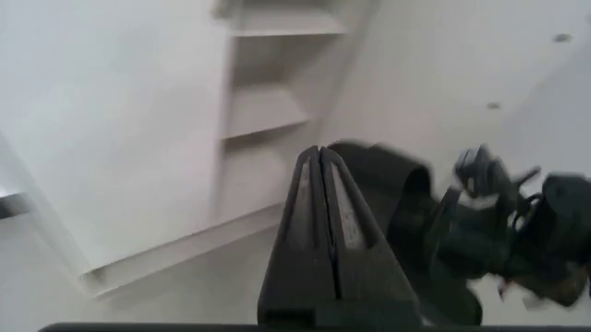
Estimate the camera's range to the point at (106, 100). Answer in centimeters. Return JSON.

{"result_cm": 24.5}

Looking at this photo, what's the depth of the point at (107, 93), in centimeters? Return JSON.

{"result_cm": 24.2}

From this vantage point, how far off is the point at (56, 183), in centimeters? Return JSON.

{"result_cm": 25.9}

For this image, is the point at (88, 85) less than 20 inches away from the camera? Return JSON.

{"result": true}

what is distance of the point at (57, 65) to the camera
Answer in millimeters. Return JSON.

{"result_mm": 211}

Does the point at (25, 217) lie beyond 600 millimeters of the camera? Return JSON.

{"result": false}

